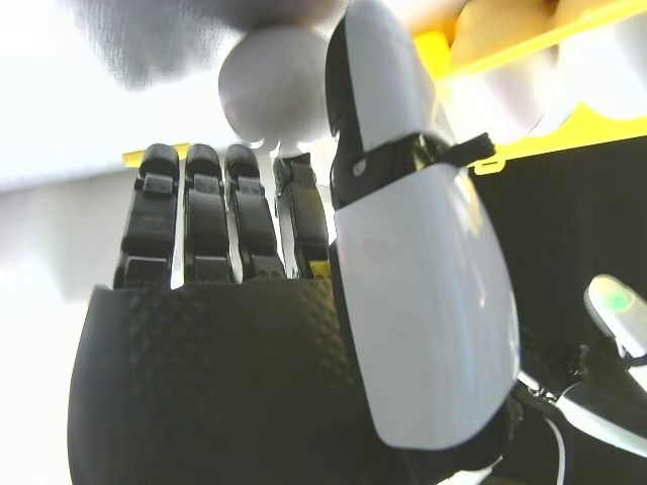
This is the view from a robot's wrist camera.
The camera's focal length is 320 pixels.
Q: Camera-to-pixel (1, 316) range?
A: 27.9 cm
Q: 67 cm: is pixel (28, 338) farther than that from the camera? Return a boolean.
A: false
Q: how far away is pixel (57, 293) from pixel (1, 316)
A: 4.9 cm
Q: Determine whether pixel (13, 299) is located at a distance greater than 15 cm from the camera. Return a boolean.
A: true
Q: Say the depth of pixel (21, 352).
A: 28.8 cm
